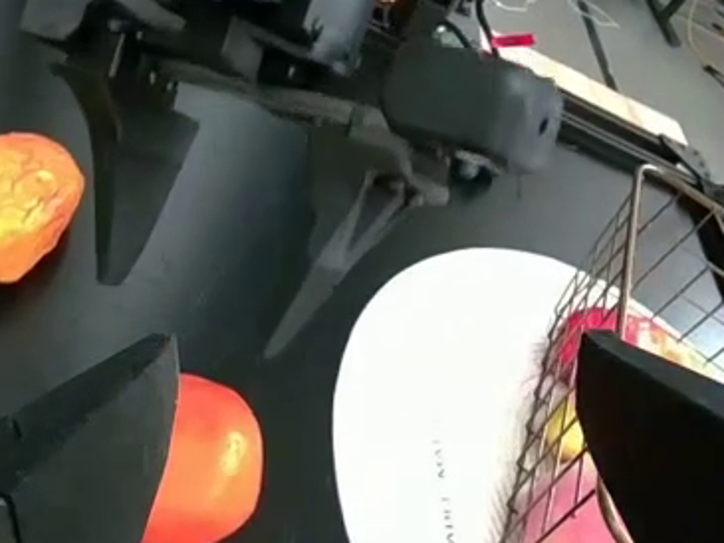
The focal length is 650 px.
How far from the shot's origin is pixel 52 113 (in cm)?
39.7

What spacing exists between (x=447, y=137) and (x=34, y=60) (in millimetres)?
367

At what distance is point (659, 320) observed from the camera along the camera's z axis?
21.37 inches

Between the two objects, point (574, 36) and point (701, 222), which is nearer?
point (701, 222)

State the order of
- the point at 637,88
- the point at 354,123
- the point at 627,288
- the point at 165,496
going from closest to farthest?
the point at 354,123, the point at 165,496, the point at 627,288, the point at 637,88

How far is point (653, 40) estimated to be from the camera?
152.54 inches

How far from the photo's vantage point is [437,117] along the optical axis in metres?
0.167

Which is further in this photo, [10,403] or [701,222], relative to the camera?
[701,222]

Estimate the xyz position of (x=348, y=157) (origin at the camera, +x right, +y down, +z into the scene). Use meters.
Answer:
(-0.004, -0.035, 0.197)

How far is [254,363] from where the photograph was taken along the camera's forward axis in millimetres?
348

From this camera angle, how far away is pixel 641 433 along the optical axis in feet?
0.291

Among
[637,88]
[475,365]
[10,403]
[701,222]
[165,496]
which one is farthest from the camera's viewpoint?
[637,88]

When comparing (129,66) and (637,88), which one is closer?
(129,66)

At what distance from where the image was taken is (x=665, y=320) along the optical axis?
550mm

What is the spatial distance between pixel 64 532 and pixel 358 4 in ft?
0.589

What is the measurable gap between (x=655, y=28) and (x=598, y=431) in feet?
15.056

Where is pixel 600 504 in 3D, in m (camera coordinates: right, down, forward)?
(0.106, 0.104, 0.296)

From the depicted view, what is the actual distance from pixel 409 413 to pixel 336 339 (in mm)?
59

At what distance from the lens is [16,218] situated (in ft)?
0.942

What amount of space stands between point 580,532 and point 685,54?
14.263 feet

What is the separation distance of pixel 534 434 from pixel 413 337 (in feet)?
0.299

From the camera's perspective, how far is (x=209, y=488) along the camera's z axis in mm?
237

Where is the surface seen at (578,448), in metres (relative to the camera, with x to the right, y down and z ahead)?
(0.118, 0.097, 0.362)
